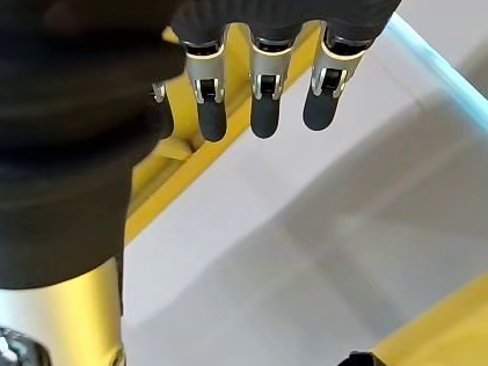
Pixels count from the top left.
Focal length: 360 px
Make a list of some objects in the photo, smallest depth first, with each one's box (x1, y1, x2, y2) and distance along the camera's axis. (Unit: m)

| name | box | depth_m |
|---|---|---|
| black plastic part | [303, 88, 340, 131] | 0.165 |
| black plastic part | [197, 95, 227, 142] | 0.182 |
| black plastic part | [250, 94, 281, 139] | 0.183 |

